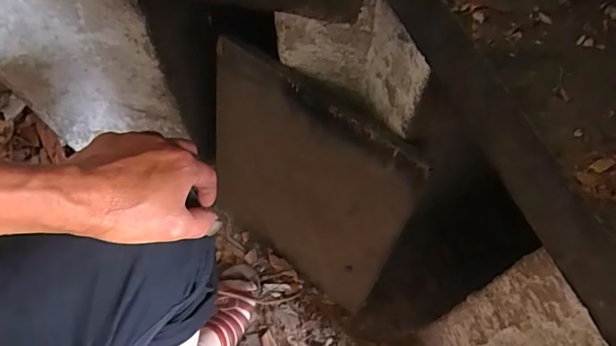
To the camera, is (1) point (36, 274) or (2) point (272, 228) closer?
(1) point (36, 274)

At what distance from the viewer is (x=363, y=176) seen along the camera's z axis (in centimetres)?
49.3

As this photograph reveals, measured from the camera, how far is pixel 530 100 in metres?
0.223

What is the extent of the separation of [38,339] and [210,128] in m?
0.419

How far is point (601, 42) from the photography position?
0.237 m

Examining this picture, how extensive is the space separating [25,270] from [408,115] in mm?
314

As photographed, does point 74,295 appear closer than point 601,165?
No

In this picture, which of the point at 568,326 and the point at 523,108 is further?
the point at 568,326

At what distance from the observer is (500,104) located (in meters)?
0.234

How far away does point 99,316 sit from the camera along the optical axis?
0.302 meters

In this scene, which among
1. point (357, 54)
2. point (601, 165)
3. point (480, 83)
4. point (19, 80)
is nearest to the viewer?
point (601, 165)

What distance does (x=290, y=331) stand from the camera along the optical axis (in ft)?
2.213

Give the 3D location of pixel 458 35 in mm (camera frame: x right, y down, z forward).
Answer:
(79, -73, 248)

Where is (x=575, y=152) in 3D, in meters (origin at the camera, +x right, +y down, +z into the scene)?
(0.121, -0.009, 0.212)

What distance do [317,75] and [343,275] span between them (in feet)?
0.929

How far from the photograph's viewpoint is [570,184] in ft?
0.685

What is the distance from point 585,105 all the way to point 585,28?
49 millimetres

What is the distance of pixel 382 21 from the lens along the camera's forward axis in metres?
0.403

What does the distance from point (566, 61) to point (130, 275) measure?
28.5cm

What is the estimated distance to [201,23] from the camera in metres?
0.489

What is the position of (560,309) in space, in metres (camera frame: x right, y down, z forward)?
(0.168, 0.091, 0.314)

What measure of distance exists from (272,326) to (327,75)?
0.379 meters

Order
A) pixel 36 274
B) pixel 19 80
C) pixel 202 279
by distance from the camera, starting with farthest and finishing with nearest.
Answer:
pixel 19 80
pixel 202 279
pixel 36 274
